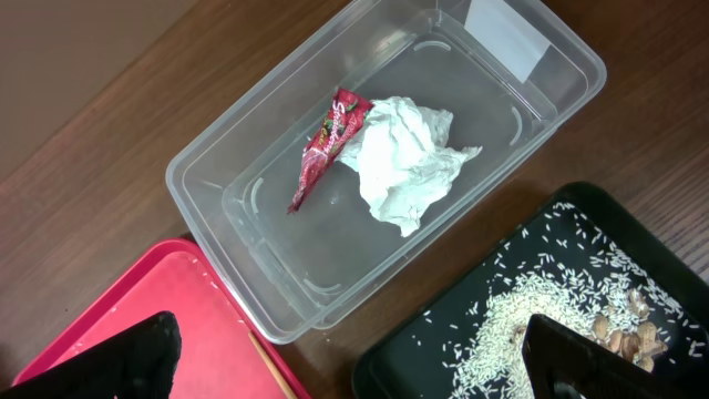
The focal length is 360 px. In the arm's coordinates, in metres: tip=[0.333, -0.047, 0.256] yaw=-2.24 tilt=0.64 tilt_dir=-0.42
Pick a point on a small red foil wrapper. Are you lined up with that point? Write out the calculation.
Small red foil wrapper: at (343, 122)
Spot straight below the gripper: (402, 284)
Error right in the picture ≈ -0.052 m
Error up in the picture ≈ 0.156 m
Picture right, in the arm's axes = (cos(yaw), sin(yaw)) = (cos(-2.24), sin(-2.24)) = (-0.620, -0.784)
Picture up, in the arm's axes = (-sin(yaw), cos(yaw)) = (0.784, -0.620)
Move = error right · picture right + error up · picture up = -0.052 · (-0.620, -0.784) + 0.156 · (0.784, -0.620) = (0.155, -0.056) m
Target = tip + move = (0.333, -0.047) + (0.155, -0.056) = (0.488, -0.103) m
Length of the move = √(0.155² + (-0.056)²) = 0.165 m
Lined up (within 0.02 m)? 0.165 ≥ 0.02, so no
